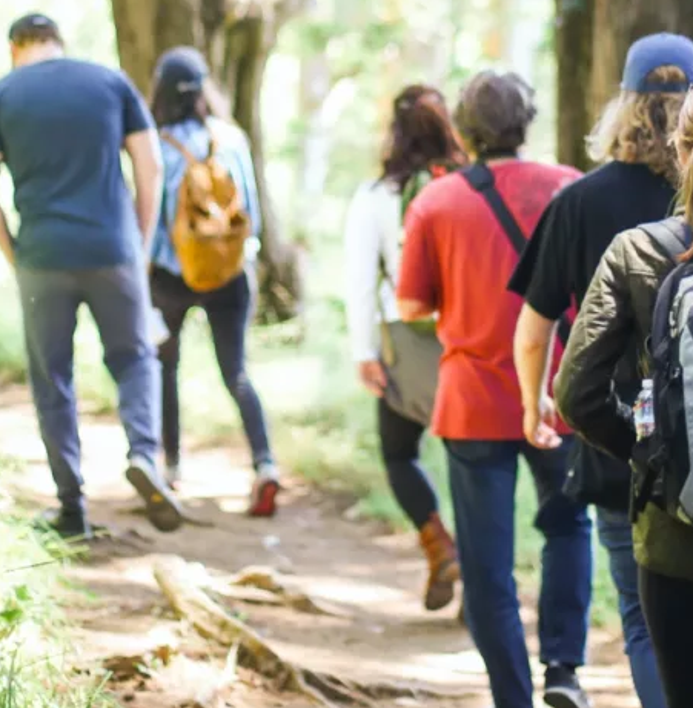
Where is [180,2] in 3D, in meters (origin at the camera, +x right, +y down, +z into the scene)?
(-1.27, -2.70, 14.57)

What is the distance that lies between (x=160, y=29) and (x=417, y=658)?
800 cm

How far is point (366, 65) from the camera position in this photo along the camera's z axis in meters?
29.4

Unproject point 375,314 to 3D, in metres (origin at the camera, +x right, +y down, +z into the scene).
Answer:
(0.12, -0.17, 7.87)

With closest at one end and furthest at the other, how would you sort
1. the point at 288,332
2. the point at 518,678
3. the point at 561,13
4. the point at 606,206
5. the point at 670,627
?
the point at 670,627
the point at 606,206
the point at 518,678
the point at 561,13
the point at 288,332

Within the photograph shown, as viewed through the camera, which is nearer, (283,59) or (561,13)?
(561,13)

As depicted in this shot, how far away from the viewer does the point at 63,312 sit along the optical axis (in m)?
8.33

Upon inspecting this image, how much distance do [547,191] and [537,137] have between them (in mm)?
31295

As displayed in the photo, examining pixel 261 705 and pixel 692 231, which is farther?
pixel 261 705

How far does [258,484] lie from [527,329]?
16.7ft

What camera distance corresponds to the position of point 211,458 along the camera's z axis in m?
12.3

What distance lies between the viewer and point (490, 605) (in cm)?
629

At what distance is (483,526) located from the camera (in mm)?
6289

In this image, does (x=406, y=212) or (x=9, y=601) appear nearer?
(x=9, y=601)

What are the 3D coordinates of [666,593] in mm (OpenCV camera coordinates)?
(702, 527, 4091)

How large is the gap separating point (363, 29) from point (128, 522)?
1827cm

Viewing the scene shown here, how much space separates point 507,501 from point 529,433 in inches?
43.1

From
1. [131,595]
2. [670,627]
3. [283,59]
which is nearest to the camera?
[670,627]

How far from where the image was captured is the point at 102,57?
166 feet

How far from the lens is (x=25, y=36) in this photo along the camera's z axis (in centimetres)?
830

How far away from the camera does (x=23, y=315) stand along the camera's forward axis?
8295 mm

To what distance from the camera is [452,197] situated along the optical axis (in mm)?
6383

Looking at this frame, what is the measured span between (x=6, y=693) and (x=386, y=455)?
13.2 feet
